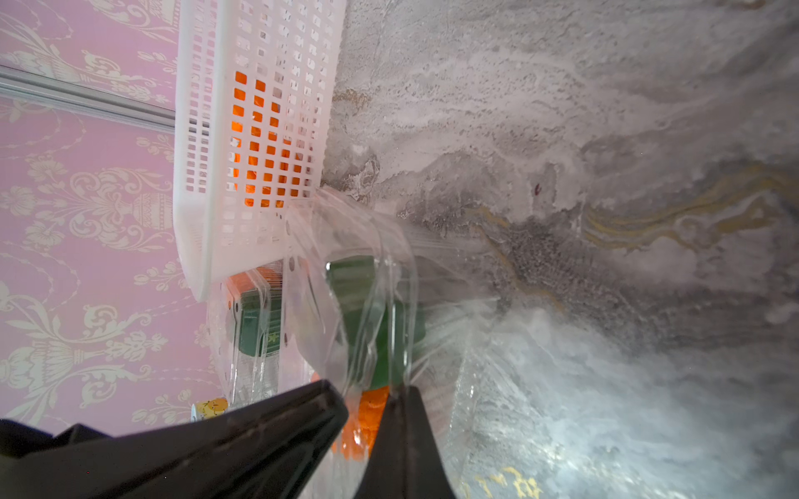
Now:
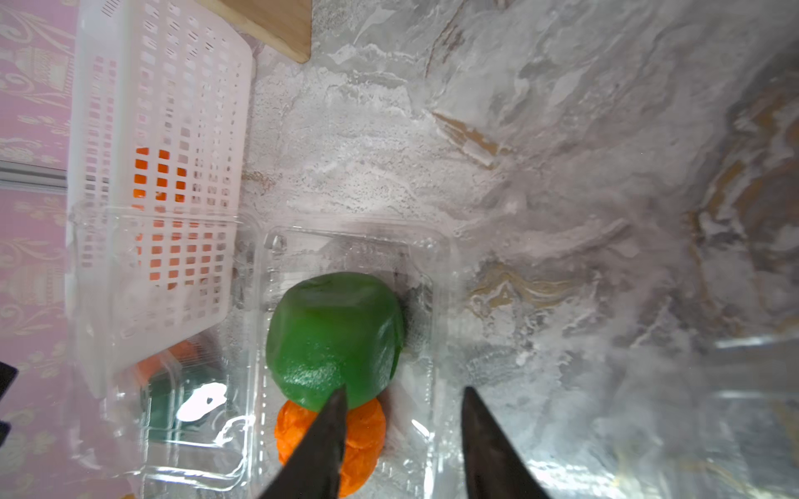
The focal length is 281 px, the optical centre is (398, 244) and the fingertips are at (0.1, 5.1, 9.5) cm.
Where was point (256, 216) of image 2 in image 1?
[346, 139]
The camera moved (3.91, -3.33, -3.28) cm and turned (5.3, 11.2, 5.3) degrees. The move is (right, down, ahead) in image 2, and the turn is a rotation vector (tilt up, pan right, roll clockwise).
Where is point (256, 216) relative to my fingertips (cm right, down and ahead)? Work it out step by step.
In image 1: (346, 139)
Lens distortion: small, but non-square pixels can throw off triangulation
Depth by eye ≈ 28.9 cm
Right of the camera = (x − centre x) × depth / focal length = (256 − 398) × 28.9 / 281 = -14.6 cm
Down from the camera = (y − centre y) × depth / focal length = (216 − 244) × 28.9 / 281 = -2.9 cm
Offset = (right, down, depth) − fingertips = (-14.6, -2.9, 28.9) − (0.1, 5.1, 9.5) = (-14.7, -8.0, 19.4) cm
Would the fingertips close on that exact spot? no
